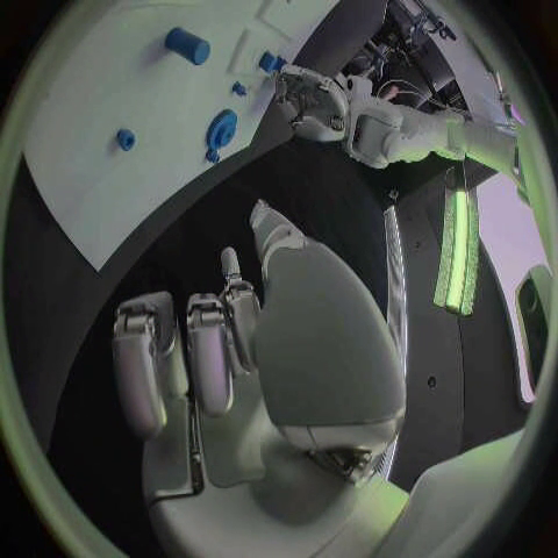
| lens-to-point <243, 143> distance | 319 mm |
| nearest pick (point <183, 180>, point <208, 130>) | Point <208, 130> |
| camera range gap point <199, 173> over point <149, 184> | 100 mm |
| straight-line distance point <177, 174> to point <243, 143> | 196 mm |
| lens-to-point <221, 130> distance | 196 mm |
